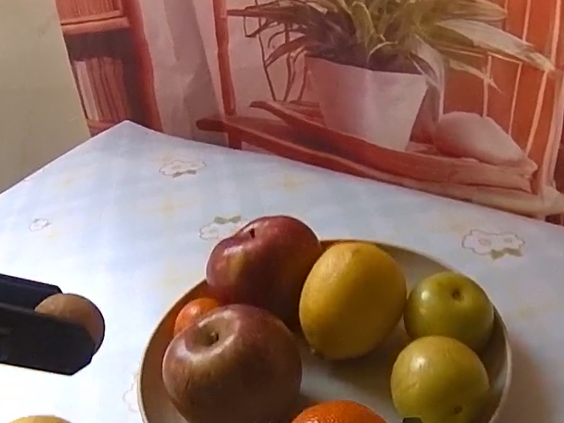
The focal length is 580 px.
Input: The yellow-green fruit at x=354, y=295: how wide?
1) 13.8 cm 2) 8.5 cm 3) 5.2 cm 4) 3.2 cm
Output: 3) 5.2 cm
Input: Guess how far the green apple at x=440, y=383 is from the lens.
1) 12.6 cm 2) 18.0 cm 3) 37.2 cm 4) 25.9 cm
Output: 4) 25.9 cm
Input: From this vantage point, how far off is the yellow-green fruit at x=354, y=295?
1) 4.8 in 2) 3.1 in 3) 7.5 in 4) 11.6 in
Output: 4) 11.6 in
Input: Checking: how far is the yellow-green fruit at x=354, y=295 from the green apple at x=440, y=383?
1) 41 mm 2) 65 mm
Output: 2) 65 mm
